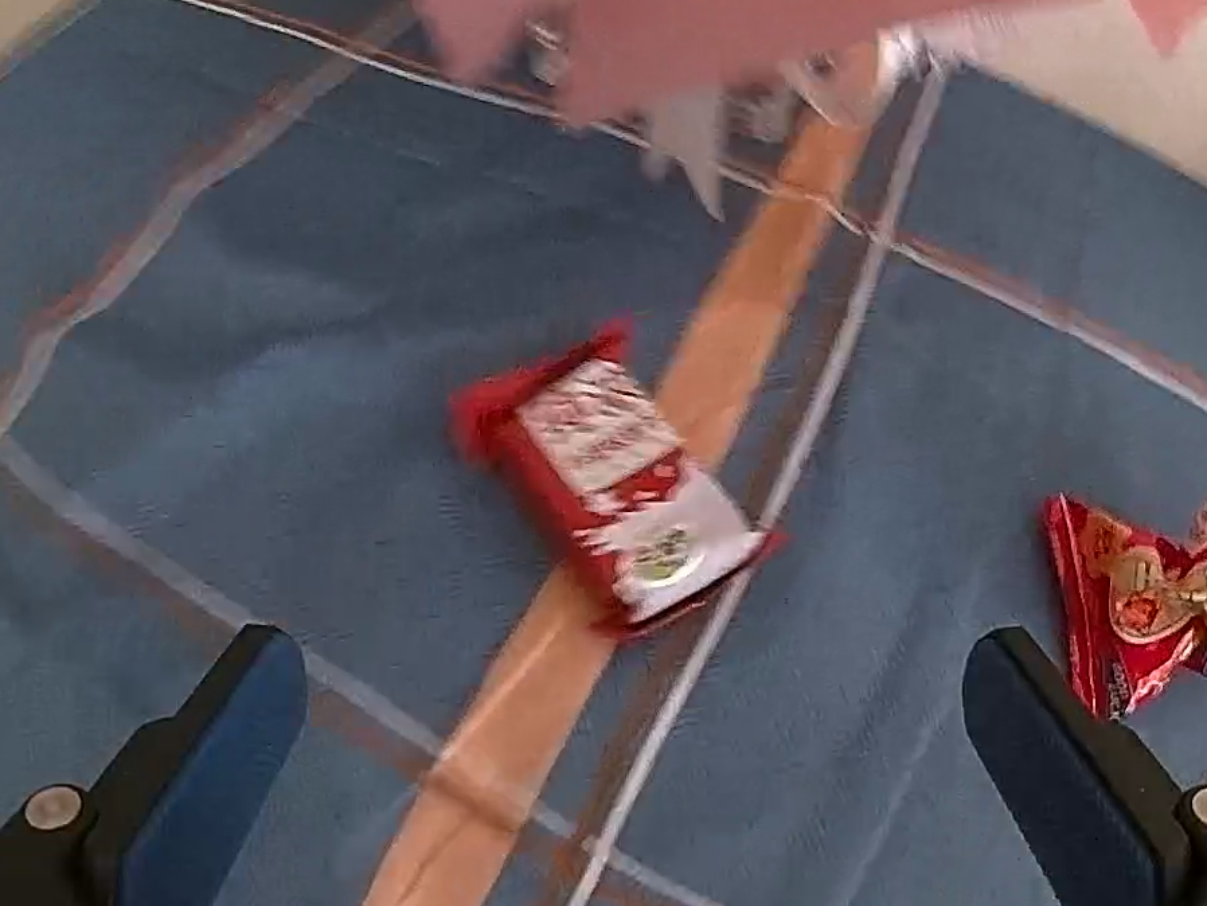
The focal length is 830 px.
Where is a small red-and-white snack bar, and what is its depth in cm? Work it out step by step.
Position in the image: (613, 471)
Opposite edges: (528, 365), (694, 604)
Apparent size = √((694 − 528)² + (604 − 365)²) = 291 px
Physical size ≈ 7.5 cm
Depth = focal length × physical size / apparent size = 830 × 7.5 / 291 = 21.4 cm
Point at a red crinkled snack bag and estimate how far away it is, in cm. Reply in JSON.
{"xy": [1178, 589], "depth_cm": 18.4}
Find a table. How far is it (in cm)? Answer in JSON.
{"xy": [454, 242], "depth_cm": 27.0}
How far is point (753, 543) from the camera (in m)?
0.201
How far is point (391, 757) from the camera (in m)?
0.181
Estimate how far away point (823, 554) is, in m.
0.221
